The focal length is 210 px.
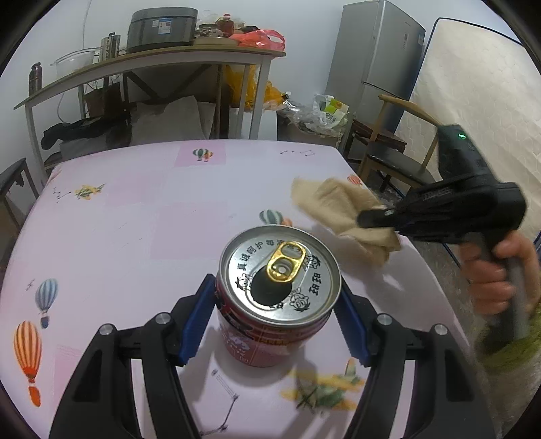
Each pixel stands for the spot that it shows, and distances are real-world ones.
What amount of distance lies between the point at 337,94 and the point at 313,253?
2.00 meters

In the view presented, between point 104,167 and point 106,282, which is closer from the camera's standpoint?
point 106,282

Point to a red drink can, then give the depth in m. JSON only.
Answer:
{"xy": [278, 304], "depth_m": 0.088}

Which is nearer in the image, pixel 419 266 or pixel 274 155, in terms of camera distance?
pixel 419 266

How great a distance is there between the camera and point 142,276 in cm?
17.2

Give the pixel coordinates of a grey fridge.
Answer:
[379, 57]

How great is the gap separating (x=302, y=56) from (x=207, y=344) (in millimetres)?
2204

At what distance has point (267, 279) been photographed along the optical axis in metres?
0.10

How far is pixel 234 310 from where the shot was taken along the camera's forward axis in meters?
0.09

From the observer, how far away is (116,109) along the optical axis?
1.07m

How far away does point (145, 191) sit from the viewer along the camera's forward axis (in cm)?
26.7

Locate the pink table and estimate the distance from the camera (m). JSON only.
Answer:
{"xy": [135, 220], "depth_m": 0.223}

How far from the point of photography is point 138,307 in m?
0.15

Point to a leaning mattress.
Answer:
[473,84]

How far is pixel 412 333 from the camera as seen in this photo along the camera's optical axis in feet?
0.22

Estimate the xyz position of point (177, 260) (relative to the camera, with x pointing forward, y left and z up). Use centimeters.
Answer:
(19.4, 9.5, -3.3)

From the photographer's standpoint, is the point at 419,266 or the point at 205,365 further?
the point at 419,266

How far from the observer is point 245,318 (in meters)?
0.08

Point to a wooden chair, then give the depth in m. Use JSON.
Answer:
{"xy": [399, 159], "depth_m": 0.854}

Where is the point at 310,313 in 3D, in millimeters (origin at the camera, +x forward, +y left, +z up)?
(87, -18, -38)

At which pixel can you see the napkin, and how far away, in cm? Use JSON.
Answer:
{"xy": [338, 209], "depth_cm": 21.5}

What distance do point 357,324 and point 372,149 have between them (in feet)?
3.25
